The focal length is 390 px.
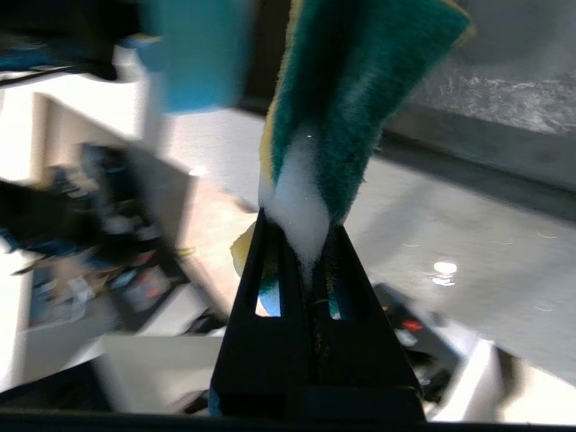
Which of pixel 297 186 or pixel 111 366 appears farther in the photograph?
pixel 111 366

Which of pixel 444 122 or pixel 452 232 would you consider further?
pixel 444 122

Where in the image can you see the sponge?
[347,90]

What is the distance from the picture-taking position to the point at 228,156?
484 mm

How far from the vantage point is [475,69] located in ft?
1.525

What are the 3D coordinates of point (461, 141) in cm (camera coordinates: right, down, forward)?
(21.3, -9.2, 49.3)

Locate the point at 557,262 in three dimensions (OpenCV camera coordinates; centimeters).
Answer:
(18.5, 3.2, 28.0)

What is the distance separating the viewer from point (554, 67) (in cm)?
41.7

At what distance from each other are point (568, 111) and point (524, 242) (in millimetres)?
211

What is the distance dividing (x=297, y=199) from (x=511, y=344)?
0.910 ft

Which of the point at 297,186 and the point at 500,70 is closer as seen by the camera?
the point at 297,186

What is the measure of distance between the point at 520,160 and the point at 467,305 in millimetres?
227

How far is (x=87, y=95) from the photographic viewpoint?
73.9cm

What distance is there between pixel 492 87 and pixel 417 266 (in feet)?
0.833

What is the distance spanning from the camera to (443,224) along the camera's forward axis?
32.5 cm

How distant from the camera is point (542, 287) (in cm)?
28.5

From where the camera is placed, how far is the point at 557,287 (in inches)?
11.01

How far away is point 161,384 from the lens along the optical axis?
328 millimetres
